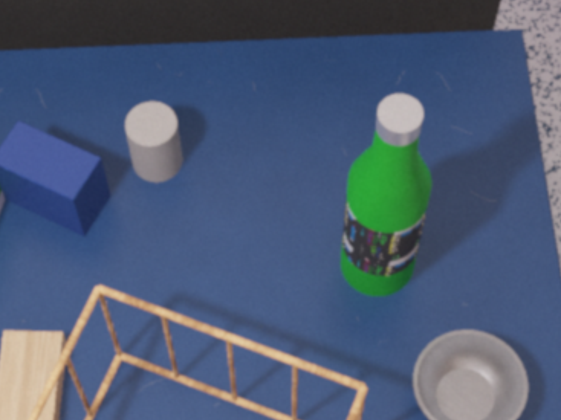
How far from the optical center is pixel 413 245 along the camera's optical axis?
0.966 meters

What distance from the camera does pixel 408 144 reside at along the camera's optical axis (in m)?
0.849

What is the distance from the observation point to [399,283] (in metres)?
1.017

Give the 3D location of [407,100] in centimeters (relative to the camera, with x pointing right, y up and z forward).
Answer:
(8.3, 7.2, 84.3)

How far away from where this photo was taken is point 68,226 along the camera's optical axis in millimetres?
1052

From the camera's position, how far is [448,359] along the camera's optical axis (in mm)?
994

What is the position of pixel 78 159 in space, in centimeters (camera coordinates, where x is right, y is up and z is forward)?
(-16.1, 4.0, 101.2)

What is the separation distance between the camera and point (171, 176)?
107.8 centimetres

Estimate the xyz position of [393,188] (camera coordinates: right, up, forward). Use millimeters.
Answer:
(78, 15, 888)

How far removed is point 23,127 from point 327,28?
410mm

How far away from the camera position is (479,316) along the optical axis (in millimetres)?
1021

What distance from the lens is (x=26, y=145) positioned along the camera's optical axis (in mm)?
1018

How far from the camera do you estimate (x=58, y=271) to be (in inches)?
40.95
